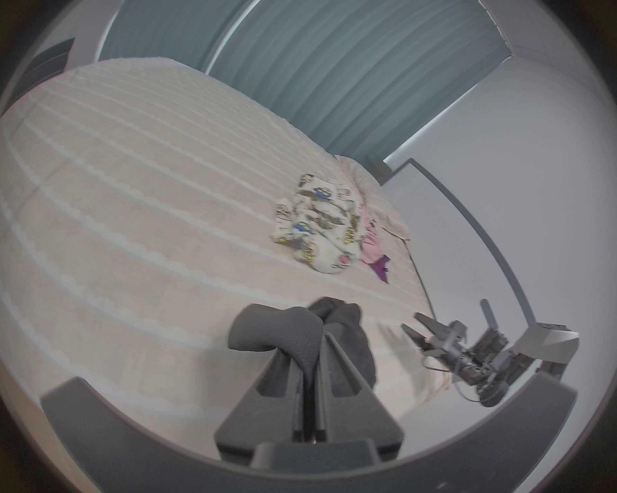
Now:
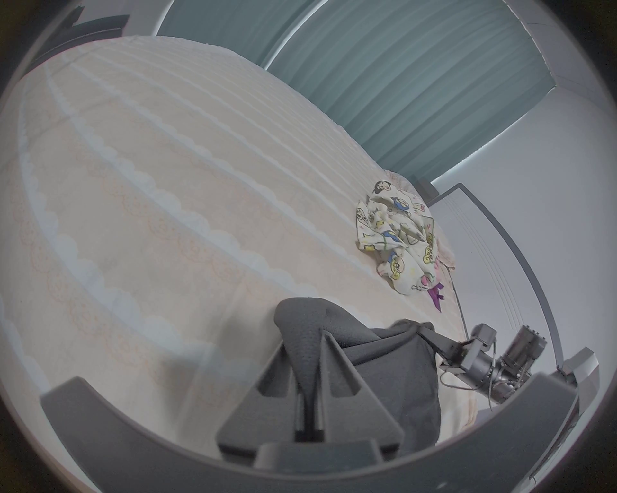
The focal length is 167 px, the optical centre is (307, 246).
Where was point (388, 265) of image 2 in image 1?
[300, 251]
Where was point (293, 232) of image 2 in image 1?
[207, 241]
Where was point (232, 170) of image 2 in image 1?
[159, 203]
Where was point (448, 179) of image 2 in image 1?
[399, 156]
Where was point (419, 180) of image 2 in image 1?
[372, 159]
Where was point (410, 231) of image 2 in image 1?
[330, 217]
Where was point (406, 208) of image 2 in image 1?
[328, 196]
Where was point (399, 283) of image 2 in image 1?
[317, 264]
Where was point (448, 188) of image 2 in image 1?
[400, 165]
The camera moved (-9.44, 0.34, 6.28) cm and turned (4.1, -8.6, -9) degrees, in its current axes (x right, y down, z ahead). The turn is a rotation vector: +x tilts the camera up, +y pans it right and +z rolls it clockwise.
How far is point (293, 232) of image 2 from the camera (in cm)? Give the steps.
Same point in image 1: (207, 241)
Lens distortion: too large to triangulate
Depth by eye ≈ 17.7 cm
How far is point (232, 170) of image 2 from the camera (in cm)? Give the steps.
Same point in image 1: (159, 203)
Lens distortion: too large to triangulate
Depth by eye ≈ 16.3 cm
